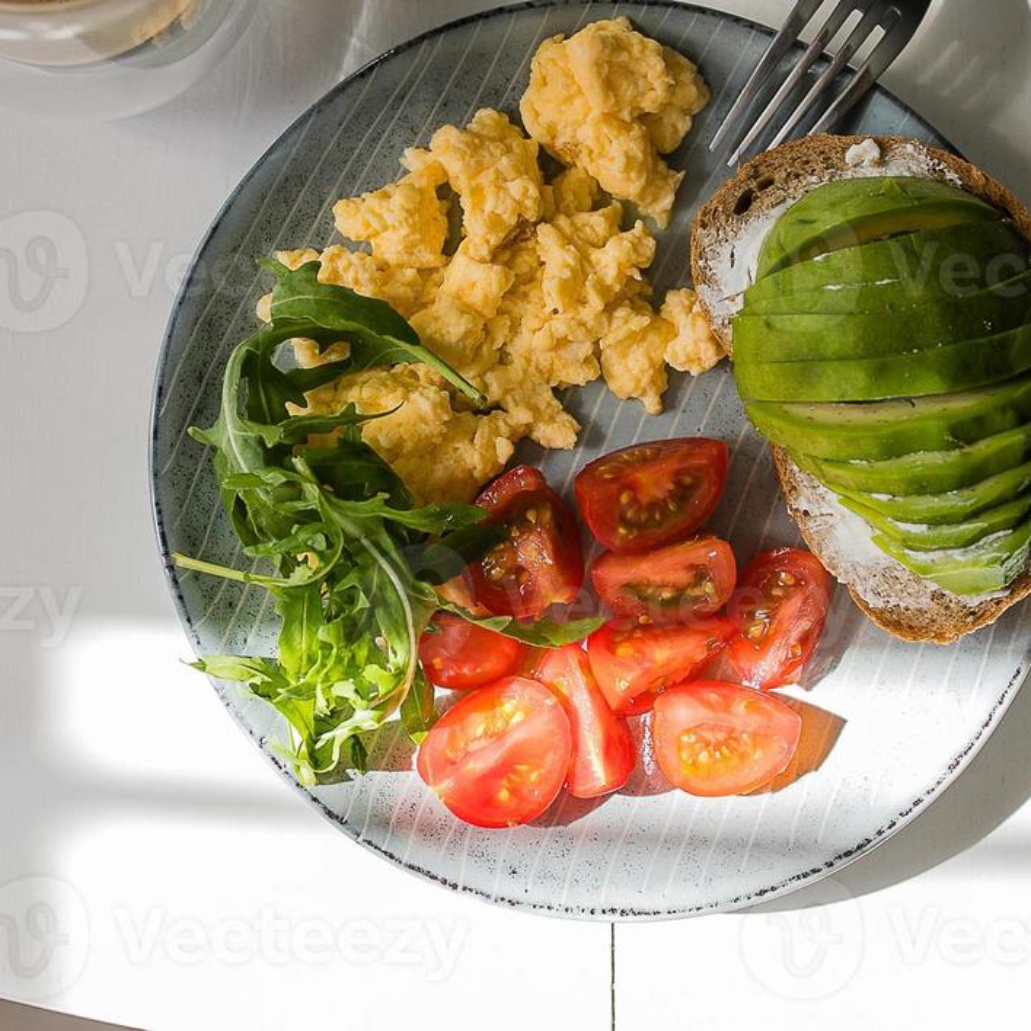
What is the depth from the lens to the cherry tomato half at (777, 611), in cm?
60.4
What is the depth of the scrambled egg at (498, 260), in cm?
60.6
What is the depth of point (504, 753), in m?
0.596
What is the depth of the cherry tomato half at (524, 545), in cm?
60.4
